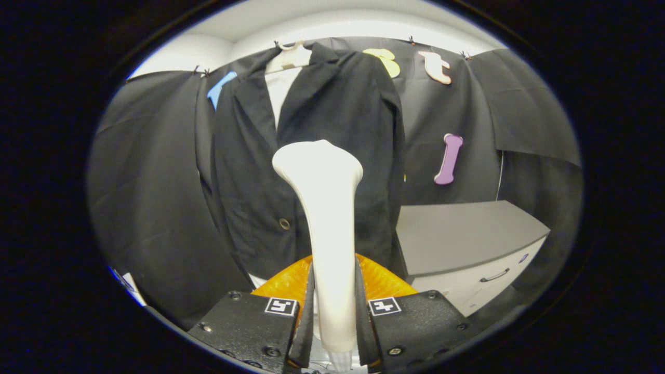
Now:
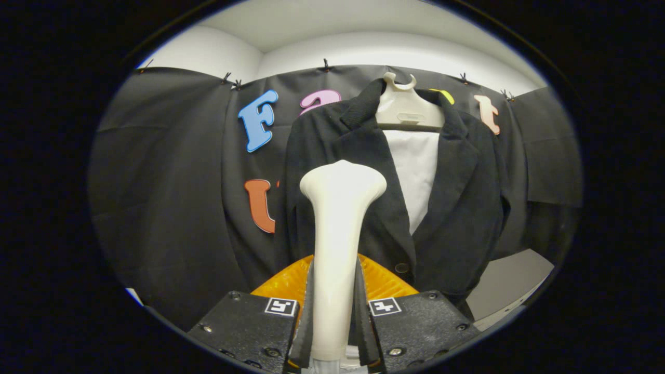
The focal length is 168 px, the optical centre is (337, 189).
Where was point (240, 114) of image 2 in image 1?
[208, 95]
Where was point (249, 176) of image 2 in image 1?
hidden
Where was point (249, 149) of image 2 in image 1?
hidden
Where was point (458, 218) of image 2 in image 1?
[315, 120]
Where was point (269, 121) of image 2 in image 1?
hidden
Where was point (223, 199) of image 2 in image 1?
[198, 164]
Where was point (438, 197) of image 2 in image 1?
[286, 105]
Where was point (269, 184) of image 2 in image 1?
hidden
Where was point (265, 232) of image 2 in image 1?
hidden
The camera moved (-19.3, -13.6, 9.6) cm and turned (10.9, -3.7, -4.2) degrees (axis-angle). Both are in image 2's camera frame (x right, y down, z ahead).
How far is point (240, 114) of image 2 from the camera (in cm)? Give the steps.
In image 1: (208, 95)
Lens distortion: too large to triangulate
Estimated depth ≈ 69.3 cm
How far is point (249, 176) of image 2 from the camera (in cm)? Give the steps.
In image 1: hidden, so can't triangulate
Estimated depth ≈ 69.0 cm
